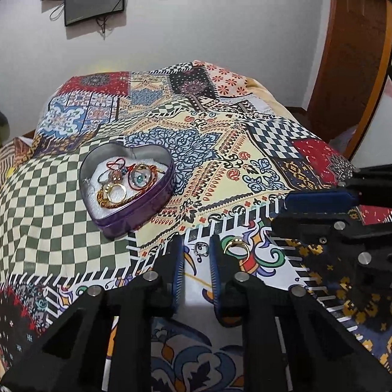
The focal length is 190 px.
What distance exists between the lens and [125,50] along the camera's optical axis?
0.892 m

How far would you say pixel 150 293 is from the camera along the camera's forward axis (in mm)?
72

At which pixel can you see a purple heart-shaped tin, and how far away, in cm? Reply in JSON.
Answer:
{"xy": [137, 208], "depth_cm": 15.2}

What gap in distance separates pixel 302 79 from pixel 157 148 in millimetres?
2141

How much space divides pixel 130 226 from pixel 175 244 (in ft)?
0.230

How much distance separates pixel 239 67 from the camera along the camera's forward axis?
126.0cm

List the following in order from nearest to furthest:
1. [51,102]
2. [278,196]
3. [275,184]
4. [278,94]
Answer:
[278,196] → [275,184] → [51,102] → [278,94]

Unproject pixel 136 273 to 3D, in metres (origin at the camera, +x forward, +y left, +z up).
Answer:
(0.130, 0.046, -0.060)

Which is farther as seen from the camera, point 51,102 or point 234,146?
point 51,102

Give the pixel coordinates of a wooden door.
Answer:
(354, 75)

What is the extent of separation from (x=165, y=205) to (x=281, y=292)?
0.137 meters

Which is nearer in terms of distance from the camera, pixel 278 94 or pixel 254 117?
pixel 254 117

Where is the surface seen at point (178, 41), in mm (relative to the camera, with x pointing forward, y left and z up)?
(963, 124, 1086)

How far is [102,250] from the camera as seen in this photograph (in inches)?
5.85

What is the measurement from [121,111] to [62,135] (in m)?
0.170

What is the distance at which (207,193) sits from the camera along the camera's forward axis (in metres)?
0.156

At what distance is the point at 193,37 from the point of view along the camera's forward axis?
37.89 inches

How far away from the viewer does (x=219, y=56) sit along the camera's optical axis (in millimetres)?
1141

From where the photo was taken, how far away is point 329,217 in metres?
0.085

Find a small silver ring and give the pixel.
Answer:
(202, 249)

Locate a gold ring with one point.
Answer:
(237,243)
